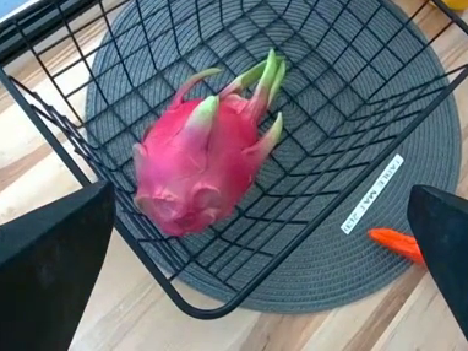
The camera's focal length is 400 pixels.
Operator: Should the gripper move right or left so that it ends up farther from the basket near 156,37?
(1) right
(2) left
Robot: (1) right
Operator: Would the gripper be moving away from the pink dragon fruit near 200,155 if it shifted to the right?
(1) Yes
(2) No
Robot: (1) Yes
Operator: Should the gripper go up or down in the frame to approach the basket near 156,37?
(1) down
(2) up
Robot: (2) up
Operator: When the basket near 156,37 is moved to the pink dragon fruit near 200,155, is the motion up or down in the image?
(1) down
(2) up
Robot: (1) down
